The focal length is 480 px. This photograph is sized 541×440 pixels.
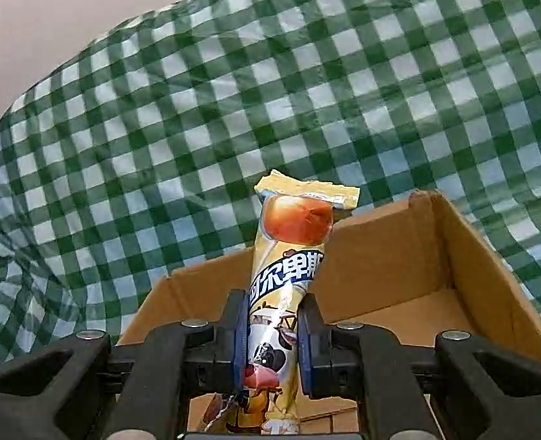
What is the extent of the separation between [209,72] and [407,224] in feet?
1.228

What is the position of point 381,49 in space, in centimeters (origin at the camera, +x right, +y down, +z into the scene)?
(15.1, -22.9, 61.0)

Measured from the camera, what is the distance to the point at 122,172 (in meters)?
0.695

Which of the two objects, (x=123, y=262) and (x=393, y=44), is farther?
(x=123, y=262)

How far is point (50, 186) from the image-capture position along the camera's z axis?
28.41 inches

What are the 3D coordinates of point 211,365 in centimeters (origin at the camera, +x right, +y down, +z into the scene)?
(-1.2, 3.0, 9.5)

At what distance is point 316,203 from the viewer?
0.483 feet

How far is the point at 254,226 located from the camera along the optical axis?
66.1 centimetres

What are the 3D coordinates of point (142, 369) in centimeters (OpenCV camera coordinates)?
(-2.2, 2.6, 7.8)

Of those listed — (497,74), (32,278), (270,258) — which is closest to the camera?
(270,258)

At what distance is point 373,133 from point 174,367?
1.889 feet

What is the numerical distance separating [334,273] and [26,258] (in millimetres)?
524

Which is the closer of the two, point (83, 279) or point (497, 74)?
point (497, 74)

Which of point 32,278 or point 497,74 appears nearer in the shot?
point 497,74

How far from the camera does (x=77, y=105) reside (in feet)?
2.309

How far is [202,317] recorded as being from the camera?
1.624 ft

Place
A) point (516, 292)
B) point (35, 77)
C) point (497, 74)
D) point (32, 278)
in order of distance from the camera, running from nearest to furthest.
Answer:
point (516, 292), point (497, 74), point (32, 278), point (35, 77)

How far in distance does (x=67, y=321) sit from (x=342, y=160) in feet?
1.608

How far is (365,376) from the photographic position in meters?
0.078

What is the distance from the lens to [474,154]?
59.8 cm

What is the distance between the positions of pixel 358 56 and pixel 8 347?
63.9 cm

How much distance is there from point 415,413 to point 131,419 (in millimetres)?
41

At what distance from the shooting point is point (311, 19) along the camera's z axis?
2.040 ft
